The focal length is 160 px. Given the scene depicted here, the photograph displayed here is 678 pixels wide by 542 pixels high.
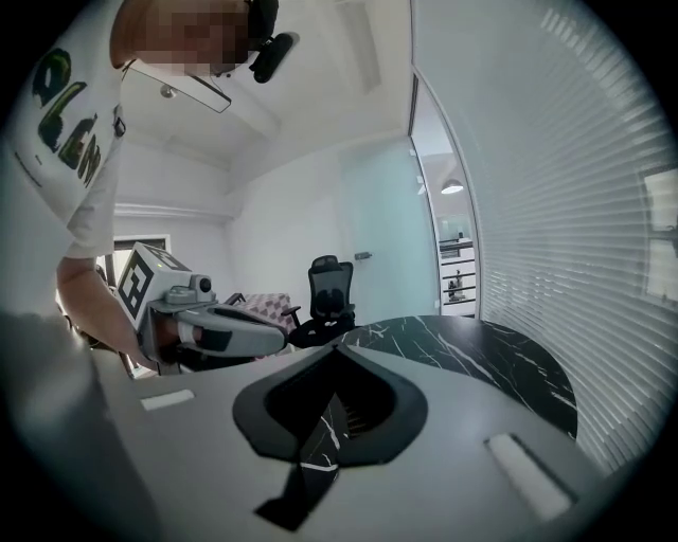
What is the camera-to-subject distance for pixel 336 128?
1.807 metres

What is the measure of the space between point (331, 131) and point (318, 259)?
1.829 meters

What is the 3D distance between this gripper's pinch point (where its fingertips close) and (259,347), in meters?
0.070

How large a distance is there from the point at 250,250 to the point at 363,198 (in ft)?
6.249

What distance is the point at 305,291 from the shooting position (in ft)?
6.944

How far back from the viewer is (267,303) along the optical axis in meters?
1.361

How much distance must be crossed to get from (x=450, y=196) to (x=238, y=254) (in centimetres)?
342.4

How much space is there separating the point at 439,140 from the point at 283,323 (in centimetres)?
282.6

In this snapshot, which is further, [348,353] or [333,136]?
[333,136]

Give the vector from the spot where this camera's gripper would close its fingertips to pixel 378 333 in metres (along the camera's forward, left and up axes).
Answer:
(0.548, -0.180, -0.238)

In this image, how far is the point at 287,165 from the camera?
207.0cm

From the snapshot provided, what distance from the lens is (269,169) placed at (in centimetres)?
217.5

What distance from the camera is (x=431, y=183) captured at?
1.879 m

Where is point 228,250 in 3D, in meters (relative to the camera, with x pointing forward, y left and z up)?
(2.559, 2.016, 0.312)

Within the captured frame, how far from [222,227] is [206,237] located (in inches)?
15.93

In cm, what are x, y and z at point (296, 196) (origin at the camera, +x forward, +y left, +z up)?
(205.8, 59.3, 98.5)

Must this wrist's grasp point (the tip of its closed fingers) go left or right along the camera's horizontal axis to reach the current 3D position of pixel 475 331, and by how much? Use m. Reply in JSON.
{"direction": "right", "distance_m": 0.523}

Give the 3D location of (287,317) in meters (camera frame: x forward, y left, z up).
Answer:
(1.573, 0.533, -0.516)

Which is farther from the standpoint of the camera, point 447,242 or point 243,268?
point 243,268

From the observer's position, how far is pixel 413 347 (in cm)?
50.2

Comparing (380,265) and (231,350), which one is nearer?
(231,350)

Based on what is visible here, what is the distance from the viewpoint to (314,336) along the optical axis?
1.318 m

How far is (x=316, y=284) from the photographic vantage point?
1.758 meters

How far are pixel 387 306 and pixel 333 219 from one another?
1.246 metres

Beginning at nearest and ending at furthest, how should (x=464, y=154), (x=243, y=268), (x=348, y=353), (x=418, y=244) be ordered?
(x=348, y=353) < (x=464, y=154) < (x=418, y=244) < (x=243, y=268)

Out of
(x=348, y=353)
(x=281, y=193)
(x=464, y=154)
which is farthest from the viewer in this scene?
(x=281, y=193)

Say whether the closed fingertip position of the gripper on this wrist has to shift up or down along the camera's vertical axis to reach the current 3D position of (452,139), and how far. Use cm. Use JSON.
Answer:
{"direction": "up", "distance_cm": 81.4}
